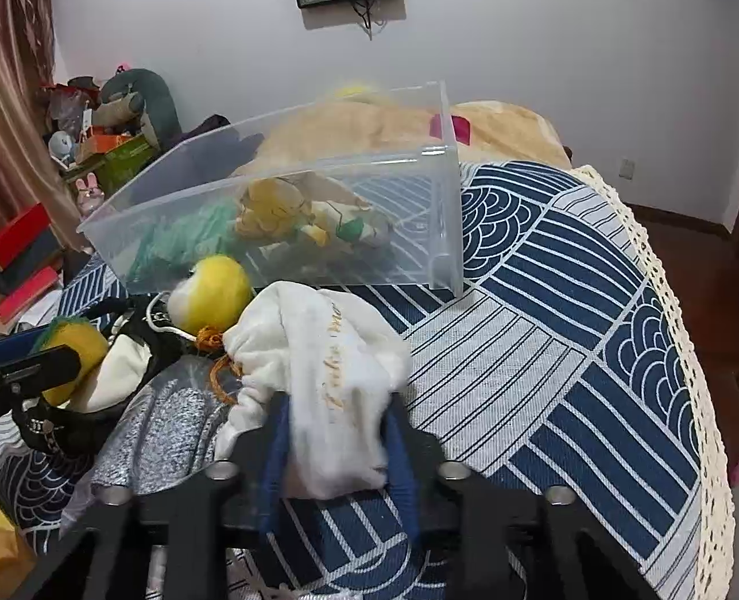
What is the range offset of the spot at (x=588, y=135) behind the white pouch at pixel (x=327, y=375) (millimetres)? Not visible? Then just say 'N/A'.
1127 mm

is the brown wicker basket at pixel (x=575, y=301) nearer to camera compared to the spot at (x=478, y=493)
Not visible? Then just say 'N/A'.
N/A

